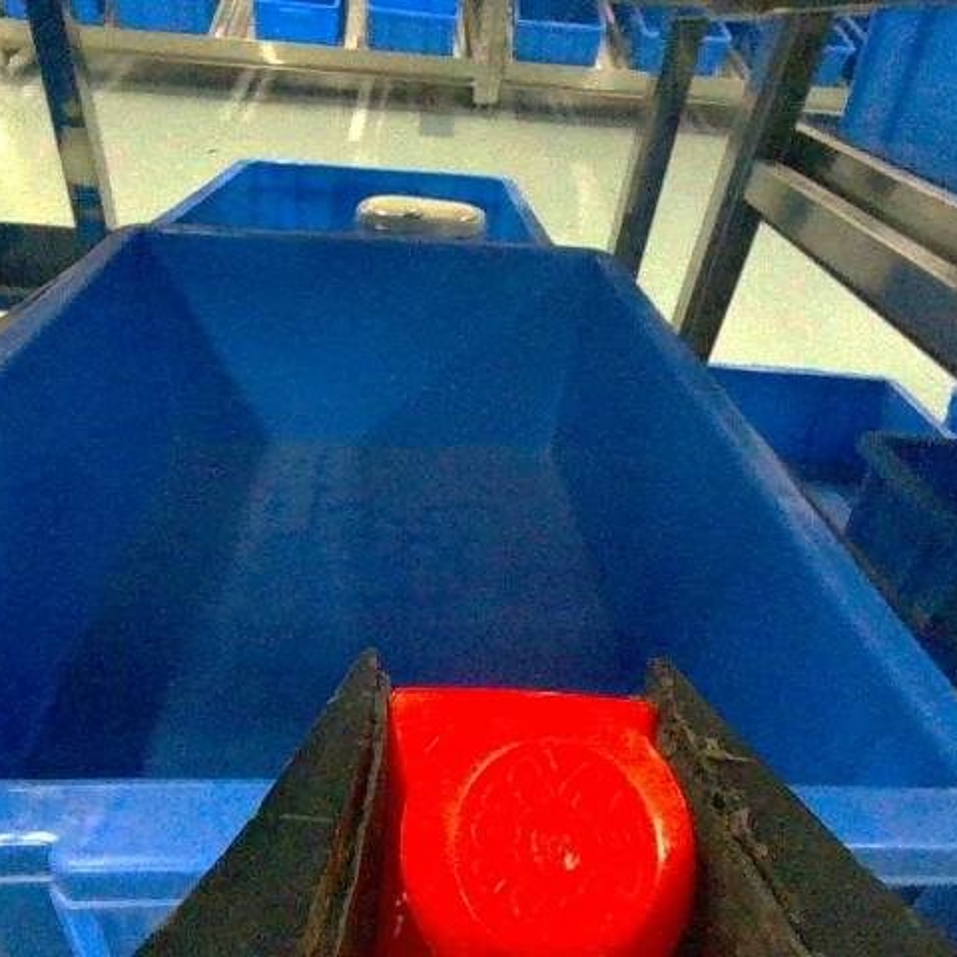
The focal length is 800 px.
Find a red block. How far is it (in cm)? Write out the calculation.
Pixel: (541, 822)
Opposite edges: (391, 822), (690, 822)
Span in the image = 690 - 391 = 299 px
True span ~ 2.8 cm
Depth = focal length * true span / span in the image = 800 * 2.8 / 299 = 7.5 cm
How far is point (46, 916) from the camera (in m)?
0.19
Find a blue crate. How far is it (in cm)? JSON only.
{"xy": [224, 808], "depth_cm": 17.8}
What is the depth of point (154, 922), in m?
0.19
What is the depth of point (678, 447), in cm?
40.8
